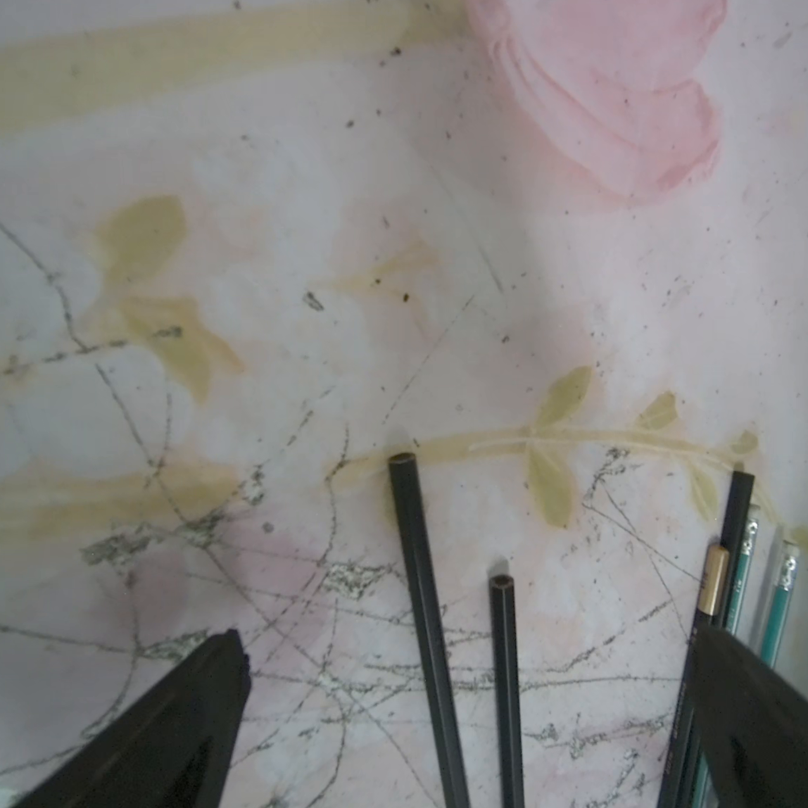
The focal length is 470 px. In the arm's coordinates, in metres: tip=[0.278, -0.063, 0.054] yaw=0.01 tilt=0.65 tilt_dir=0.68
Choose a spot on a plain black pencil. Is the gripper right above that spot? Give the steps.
Plain black pencil: at (405, 481)
Going straight down, the gripper lands at: (397, 582)
Offset right in the picture ≈ 0.000 m
Offset up in the picture ≈ 0.027 m
Picture right, in the arm's axes = (cos(yaw), sin(yaw)) = (cos(0.01), sin(0.01)) = (1.000, 0.010)
Picture up, in the arm's axes = (-sin(yaw), cos(yaw)) = (-0.010, 1.000)
Move = offset right * picture right + offset up * picture up = 0.000 * (1.000, 0.010) + 0.027 * (-0.010, 1.000) = (0.000, 0.027) m
Target = tip + move = (0.278, -0.063) + (0.000, 0.027) = (0.278, -0.036) m
Distance to move = sqrt(0.000^2 + 0.027^2) = 0.027 m
Lined up (within 0.02 m)? 0.027 >= 0.02, so no
